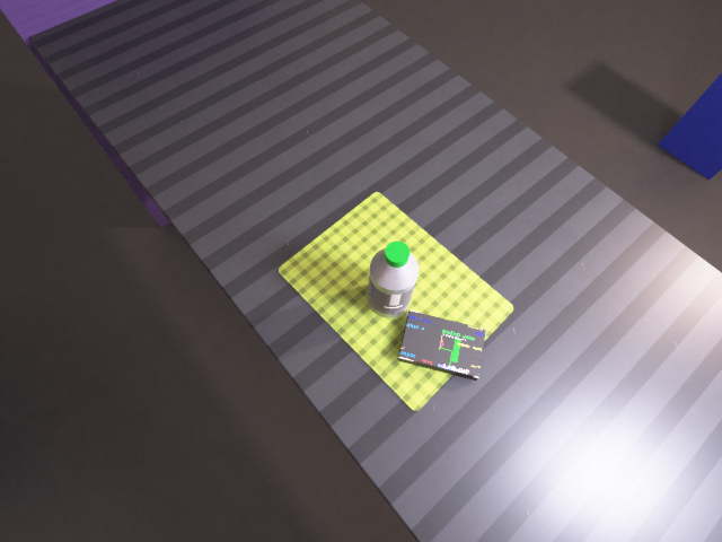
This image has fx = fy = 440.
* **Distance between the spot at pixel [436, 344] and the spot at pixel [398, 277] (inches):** 5.0
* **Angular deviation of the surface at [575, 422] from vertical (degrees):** 90
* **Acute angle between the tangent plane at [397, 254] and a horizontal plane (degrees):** 0
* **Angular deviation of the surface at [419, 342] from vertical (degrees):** 90
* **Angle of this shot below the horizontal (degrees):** 64
